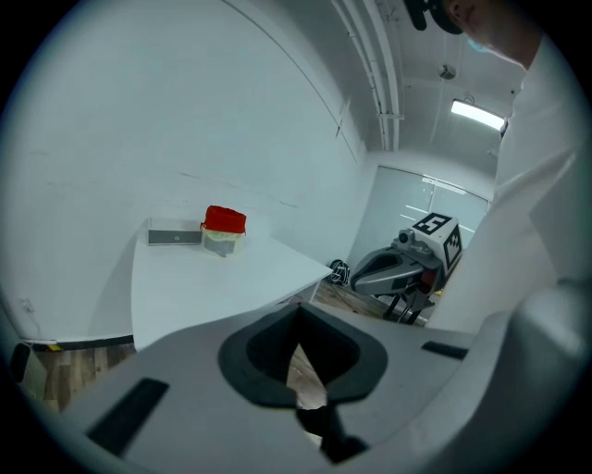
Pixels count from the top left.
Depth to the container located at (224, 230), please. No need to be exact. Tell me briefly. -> 53 cm from the camera.
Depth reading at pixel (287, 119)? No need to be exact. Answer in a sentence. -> I'd say 84 cm.
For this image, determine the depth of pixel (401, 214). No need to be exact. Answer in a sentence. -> That's 207 cm.
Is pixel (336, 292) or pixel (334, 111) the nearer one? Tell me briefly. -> Pixel (334, 111), I think.
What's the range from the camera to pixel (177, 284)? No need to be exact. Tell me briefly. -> Depth: 31 cm.
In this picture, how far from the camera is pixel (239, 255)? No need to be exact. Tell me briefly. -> Roughly 64 cm.
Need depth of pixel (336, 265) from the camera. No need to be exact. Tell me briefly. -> Depth: 241 cm.
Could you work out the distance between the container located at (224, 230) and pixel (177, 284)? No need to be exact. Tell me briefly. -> Approximately 27 cm.
